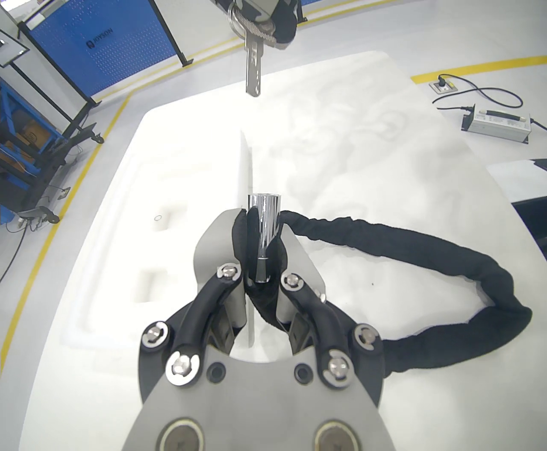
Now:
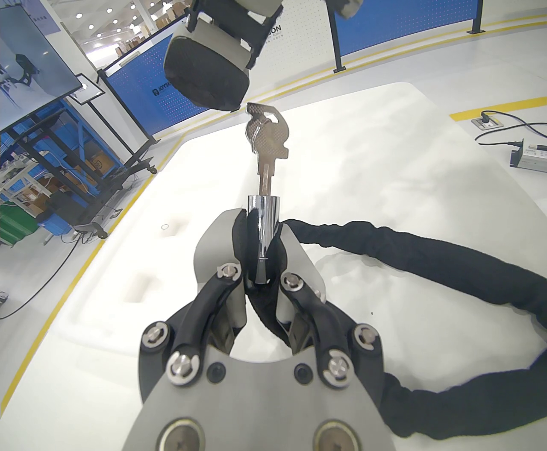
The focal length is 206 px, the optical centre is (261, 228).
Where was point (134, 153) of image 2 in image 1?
[72, 119]
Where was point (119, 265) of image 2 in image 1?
[116, 264]
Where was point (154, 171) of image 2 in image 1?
[100, 141]
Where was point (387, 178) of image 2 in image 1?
[373, 158]
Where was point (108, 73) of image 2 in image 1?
[31, 26]
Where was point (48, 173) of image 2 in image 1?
out of view
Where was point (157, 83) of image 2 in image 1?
[91, 33]
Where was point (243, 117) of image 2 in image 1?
[198, 73]
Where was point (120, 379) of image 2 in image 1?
hidden
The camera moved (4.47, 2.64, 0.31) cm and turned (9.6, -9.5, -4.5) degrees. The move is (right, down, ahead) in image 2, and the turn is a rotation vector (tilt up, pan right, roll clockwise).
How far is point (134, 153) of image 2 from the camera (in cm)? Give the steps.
Same point in image 1: (72, 119)
Lens distortion: too large to triangulate
Depth ≈ 306.9 cm
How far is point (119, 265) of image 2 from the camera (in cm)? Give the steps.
Same point in image 1: (116, 264)
Lens distortion: small
Without the rotation = (116, 264) rotated by (-9.6, 9.5, 4.5) degrees = (154, 286)
Parallax in x = 154 − 119 = 35 px
Pixels from centre = 154 − 261 = -107 px
Depth = (focal length × move right − pixels from centre × move ahead) / parallax = (206 × 4.47 − (-107) × 0.31) / 35 = (920.82 − (-33.17)) / 35 = 953.99 / 35 = 27.3 cm
